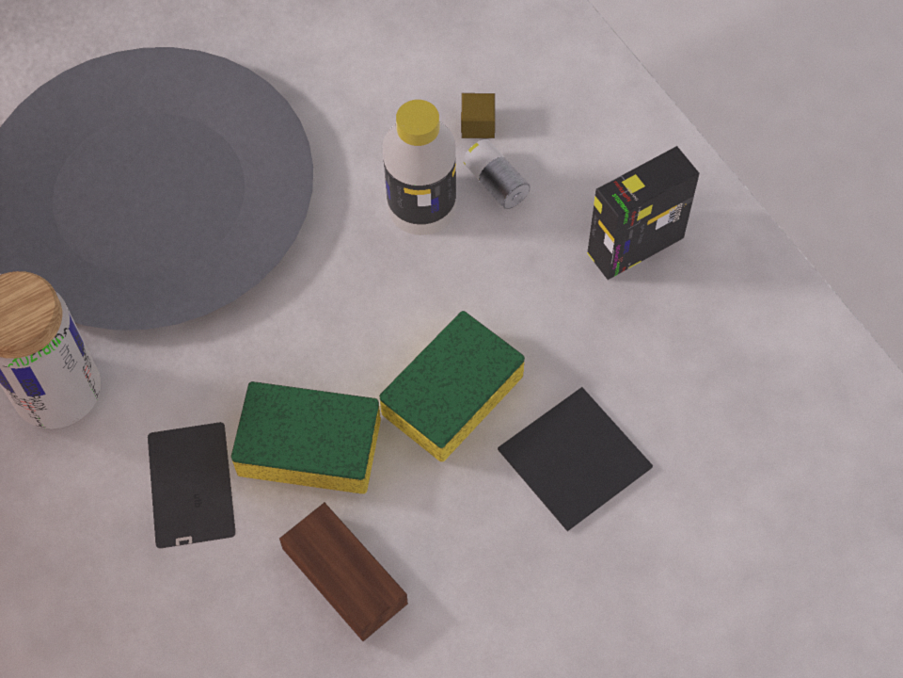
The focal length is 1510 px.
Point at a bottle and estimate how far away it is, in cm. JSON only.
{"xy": [419, 169], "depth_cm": 105.3}
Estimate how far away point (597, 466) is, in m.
1.03
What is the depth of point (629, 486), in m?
1.03
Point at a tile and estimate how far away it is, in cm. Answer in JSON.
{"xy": [575, 458], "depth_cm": 103.6}
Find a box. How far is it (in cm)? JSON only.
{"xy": [641, 212], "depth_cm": 104.3}
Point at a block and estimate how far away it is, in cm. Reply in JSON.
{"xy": [478, 115], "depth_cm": 114.3}
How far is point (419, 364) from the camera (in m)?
1.04
